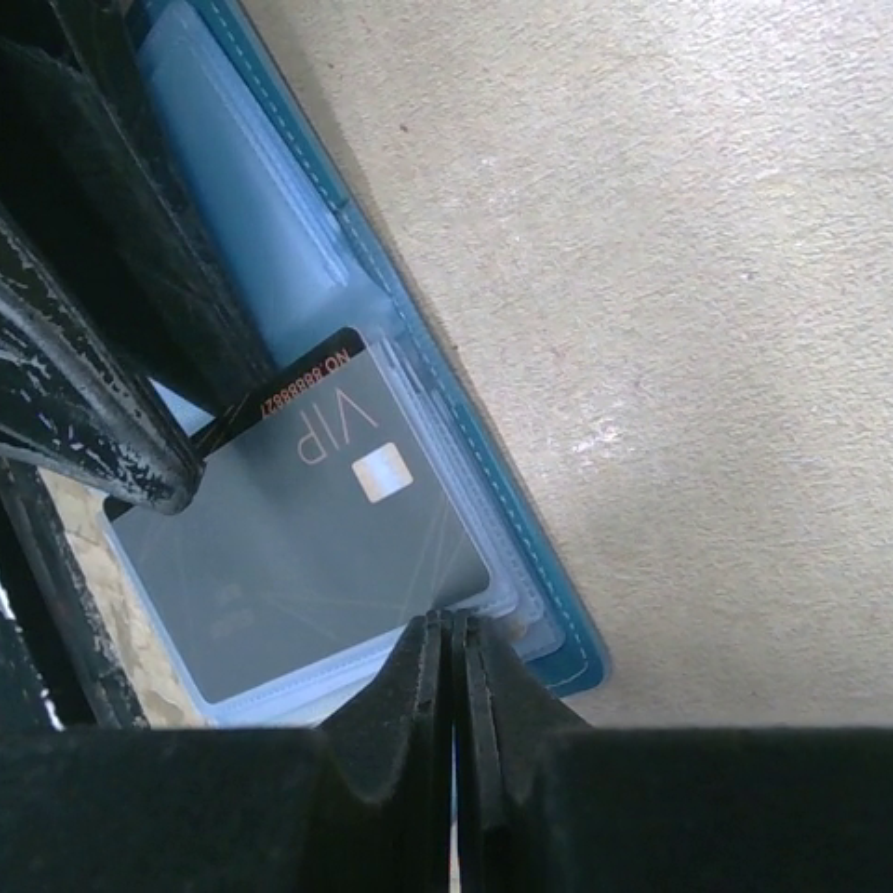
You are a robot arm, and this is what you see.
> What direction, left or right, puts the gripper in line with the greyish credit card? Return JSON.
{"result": "left"}
